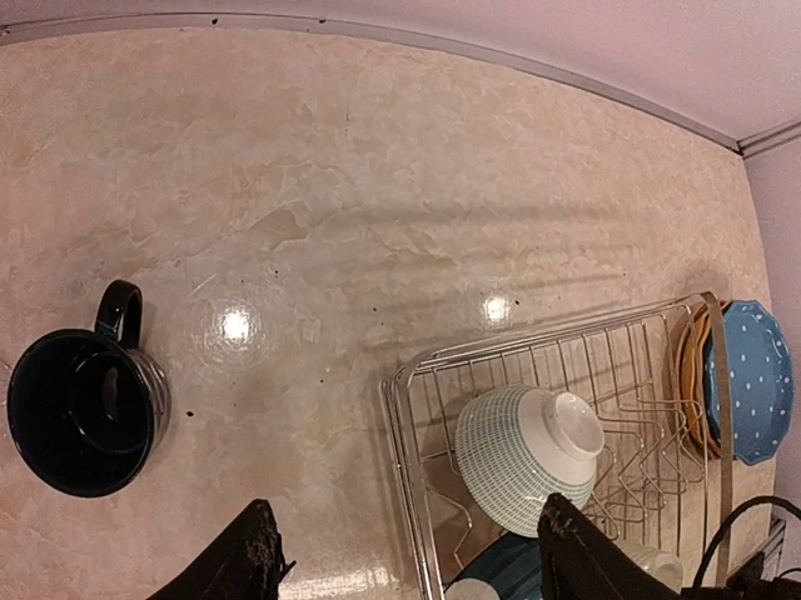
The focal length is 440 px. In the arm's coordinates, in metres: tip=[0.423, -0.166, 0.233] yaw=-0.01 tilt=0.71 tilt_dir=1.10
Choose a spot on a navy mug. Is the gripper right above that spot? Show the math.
Navy mug: pixel (81, 406)
Spot straight below the gripper: (293, 424)
Offset right in the picture ≈ -0.154 m
Offset up in the picture ≈ 0.007 m
Picture right, in the arm's axes = (cos(yaw), sin(yaw)) = (cos(-0.01), sin(-0.01)) = (1.000, -0.010)
Picture up, in the arm's axes = (-sin(yaw), cos(yaw)) = (0.010, 1.000)
Move = offset right × picture right + offset up × picture up = -0.154 × (1.000, -0.010) + 0.007 × (0.010, 1.000) = (-0.154, 0.009) m
Goal = tip + move = (0.423, -0.166) + (-0.154, 0.009) = (0.269, -0.157) m
Length of the move = √((-0.154)² + 0.009²) = 0.154 m
Lined up (within 0.02 m)? 0.154 ≥ 0.02, so no
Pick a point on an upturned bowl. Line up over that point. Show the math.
Upturned bowl: pixel (526, 456)
Spot straight below the gripper: (293, 424)
Offset right in the picture ≈ 0.118 m
Offset up in the picture ≈ -0.016 m
Picture right, in the arm's axes = (cos(yaw), sin(yaw)) = (cos(-0.01), sin(-0.01)) = (1.000, -0.010)
Picture up, in the arm's axes = (-sin(yaw), cos(yaw)) = (0.010, 1.000)
Move = offset right × picture right + offset up × picture up = 0.118 × (1.000, -0.010) + (-0.016) × (0.010, 1.000) = (0.118, -0.017) m
Goal = tip + move = (0.423, -0.166) + (0.118, -0.017) = (0.541, -0.183) m
Length of the move = √(0.118² + (-0.017)²) = 0.119 m
Already lined up (within 0.02 m)? 0.119 ≥ 0.02, so no
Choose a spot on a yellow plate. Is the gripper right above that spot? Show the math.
Yellow plate: pixel (688, 375)
Spot straight below the gripper: (293, 424)
Offset right in the picture ≈ 0.395 m
Offset up in the picture ≈ 0.016 m
Picture right, in the arm's axes = (cos(yaw), sin(yaw)) = (cos(-0.01), sin(-0.01)) = (1.000, -0.010)
Picture up, in the arm's axes = (-sin(yaw), cos(yaw)) = (0.010, 1.000)
Move = offset right × picture right + offset up × picture up = 0.395 × (1.000, -0.010) + 0.016 × (0.010, 1.000) = (0.395, 0.012) m
Goal = tip + move = (0.423, -0.166) + (0.395, 0.012) = (0.818, -0.154) m
Length of the move = √(0.395² + 0.012²) = 0.395 m
Lined up (within 0.02 m)? 0.395 ≥ 0.02, so no
